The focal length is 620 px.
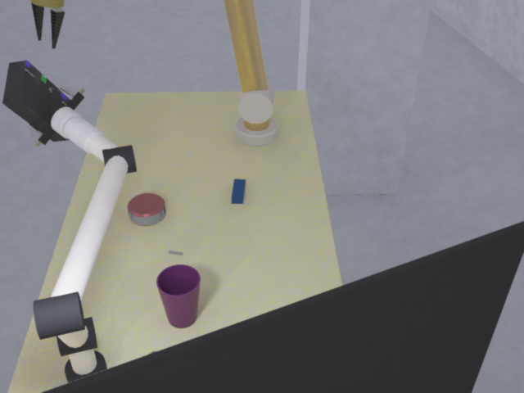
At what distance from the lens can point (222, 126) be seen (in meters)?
1.728

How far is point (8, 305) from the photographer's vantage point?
2362 millimetres

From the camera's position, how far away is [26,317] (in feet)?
7.607

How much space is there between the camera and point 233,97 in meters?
1.855

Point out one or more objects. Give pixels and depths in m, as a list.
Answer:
- block (238, 191): 1.475 m
- can (146, 209): 1.388 m

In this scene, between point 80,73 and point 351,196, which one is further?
point 80,73

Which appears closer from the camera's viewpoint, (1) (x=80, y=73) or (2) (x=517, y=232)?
(2) (x=517, y=232)

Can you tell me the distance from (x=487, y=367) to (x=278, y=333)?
5.956 ft

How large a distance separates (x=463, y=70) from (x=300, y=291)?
310.3cm

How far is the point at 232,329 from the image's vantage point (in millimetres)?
550

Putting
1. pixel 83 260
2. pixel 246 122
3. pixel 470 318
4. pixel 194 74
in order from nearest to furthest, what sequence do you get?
pixel 470 318 → pixel 83 260 → pixel 246 122 → pixel 194 74

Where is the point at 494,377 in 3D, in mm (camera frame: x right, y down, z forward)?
(800, 623, 2122)

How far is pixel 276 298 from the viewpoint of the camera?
1228mm

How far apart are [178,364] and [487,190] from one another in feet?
8.761

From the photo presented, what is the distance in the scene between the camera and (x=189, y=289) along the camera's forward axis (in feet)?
3.872

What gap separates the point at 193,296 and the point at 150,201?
362 mm

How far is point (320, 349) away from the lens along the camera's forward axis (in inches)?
24.71

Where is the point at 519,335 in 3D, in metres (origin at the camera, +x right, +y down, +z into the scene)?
(0.945, 0.509, 2.266)
